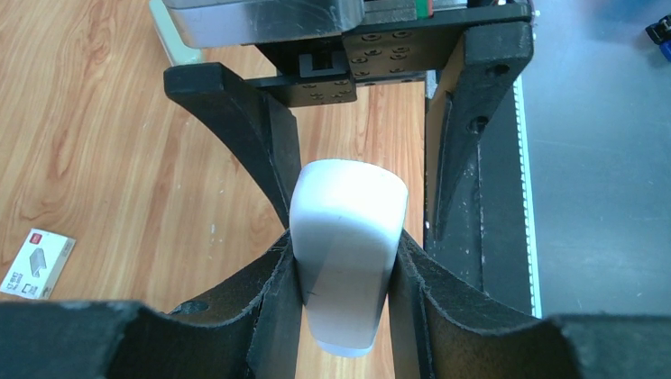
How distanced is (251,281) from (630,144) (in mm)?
577

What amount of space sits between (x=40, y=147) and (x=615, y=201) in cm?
62.9

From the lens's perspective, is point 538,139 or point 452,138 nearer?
point 452,138

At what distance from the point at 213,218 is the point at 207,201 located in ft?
0.060

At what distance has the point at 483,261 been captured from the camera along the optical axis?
0.406 m

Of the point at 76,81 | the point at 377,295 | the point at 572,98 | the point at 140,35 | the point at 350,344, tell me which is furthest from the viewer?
the point at 572,98

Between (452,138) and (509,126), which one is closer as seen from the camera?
(452,138)

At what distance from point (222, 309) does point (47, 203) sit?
37.5 cm

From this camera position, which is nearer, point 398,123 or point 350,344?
point 350,344

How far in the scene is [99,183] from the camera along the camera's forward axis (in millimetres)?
374

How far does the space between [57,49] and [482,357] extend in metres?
0.500

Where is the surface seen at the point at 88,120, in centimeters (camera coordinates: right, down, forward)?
(-24.3, -6.9, 39.1)

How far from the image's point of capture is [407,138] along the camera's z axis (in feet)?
1.459

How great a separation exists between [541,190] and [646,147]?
18.5 centimetres

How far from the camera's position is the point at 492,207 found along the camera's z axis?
42.8 cm

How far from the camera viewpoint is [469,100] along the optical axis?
0.140 m

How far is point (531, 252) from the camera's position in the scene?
419 mm

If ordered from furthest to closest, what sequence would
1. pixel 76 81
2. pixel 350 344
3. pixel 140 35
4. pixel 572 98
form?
pixel 572 98 > pixel 140 35 > pixel 76 81 > pixel 350 344

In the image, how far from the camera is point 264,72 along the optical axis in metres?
0.441

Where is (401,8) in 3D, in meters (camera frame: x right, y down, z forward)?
(0.021, -0.057, 0.121)

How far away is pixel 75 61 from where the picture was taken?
40.8 centimetres

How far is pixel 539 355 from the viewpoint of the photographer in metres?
0.039

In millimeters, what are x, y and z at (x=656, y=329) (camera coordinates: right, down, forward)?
(28, 12, 32)
